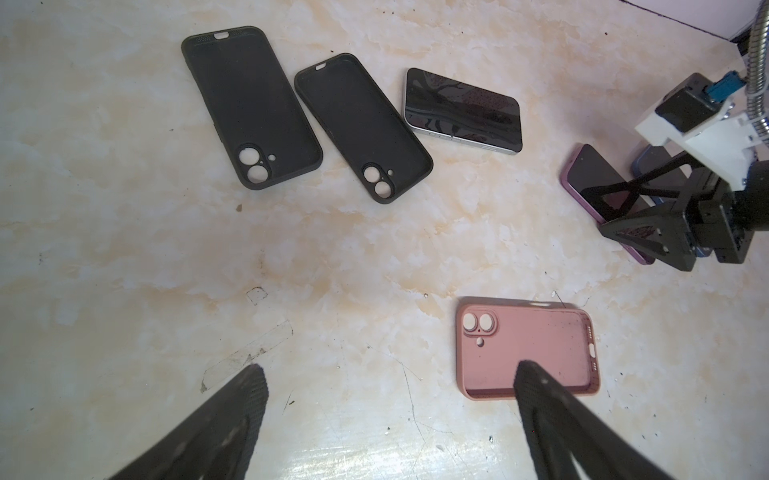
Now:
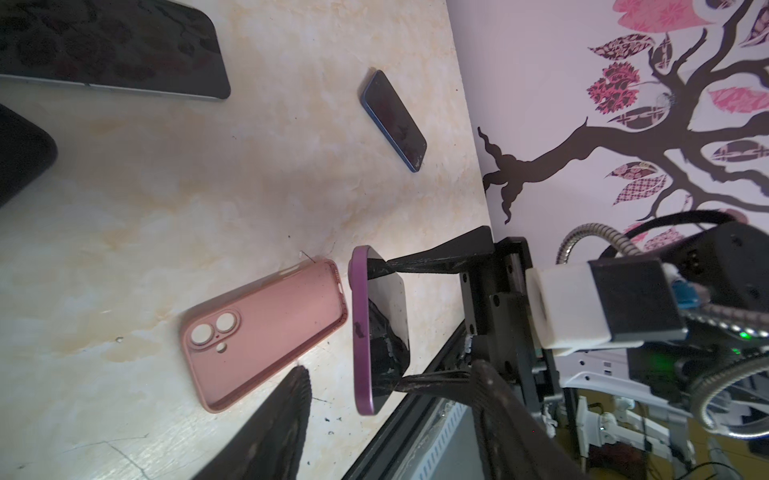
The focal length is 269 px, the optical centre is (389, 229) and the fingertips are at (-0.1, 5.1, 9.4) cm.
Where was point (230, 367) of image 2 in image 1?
[482, 364]
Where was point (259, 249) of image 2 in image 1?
[520, 273]
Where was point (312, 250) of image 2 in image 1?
[565, 295]
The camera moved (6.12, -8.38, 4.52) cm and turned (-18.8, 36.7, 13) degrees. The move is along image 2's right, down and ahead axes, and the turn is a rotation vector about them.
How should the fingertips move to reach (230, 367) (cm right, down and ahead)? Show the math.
In image 1: (482, 364)
Lens distortion: small
With the camera's turn undone = (482, 364) rotated by (18.8, -36.7, -13) degrees = (319, 260)
Parallax in y = 260 − 367 = -107 px
Pixels from centre = 260 − 229 = 31 px
Depth = (focal length × move down − pixels from centre × move ahead) ÷ parallax = (269 × (-8.38) − 31 × 4.52) ÷ (-107) = (-2254.22 − 140.12) ÷ (-107) = -2394.34 ÷ (-107) = 22.4 cm
Right of the camera ≈ -13.3 cm
Down from the camera ≈ 10.8 cm
Offset = (right, down, depth) − fingertips = (-13.3, 10.8, 22.4) − (-0.1, 5.1, 9.4) = (-13.2, 5.7, 13.0) cm
Between the fingers? no
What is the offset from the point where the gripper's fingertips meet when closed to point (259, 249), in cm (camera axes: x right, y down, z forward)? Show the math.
In image 1: (520, 273)
Lens distortion: small
With the camera's turn undone = (520, 273) rotated by (18.8, -36.7, -13) degrees = (334, 173)
Parallax in y = 173 − 249 = -76 px
Pixels from centre = 173 − 229 = -56 px
Depth = (focal length × move down − pixels from centre × move ahead) ÷ parallax = (269 × (-8.38) − (-56) × 4.52) ÷ (-76) = (-2254.22 − (-253.12)) ÷ (-76) = -2001.1 ÷ (-76) = 26.3 cm
Right of the camera = (x − centre x) × depth ÷ focal length = (259 − 389) × 26.3 ÷ 269 = -12.7 cm
Down from the camera = (y − centre y) × depth ÷ focal length = (249 − 229) × 26.3 ÷ 269 = 2.0 cm
Offset = (right, down, depth) − fingertips = (-12.7, 2.0, 26.3) − (-0.1, 5.1, 9.4) = (-12.6, -3.1, 16.9) cm
Between the fingers? no
